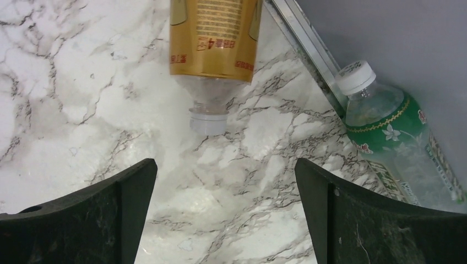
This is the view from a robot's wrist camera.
> If the picture were mirrored top-to-bottom, would the white cap at (356, 76) then sit nearer the top edge than the bottle at (393, 139)?
no
> If the items were listed from top to bottom as they appear in the image, would the bottle at (393, 139) come after the white cap at (356, 76)?
yes
> Dragging the bottle at (393, 139) to the right in the image: away from the centre or toward the centre?
away from the centre
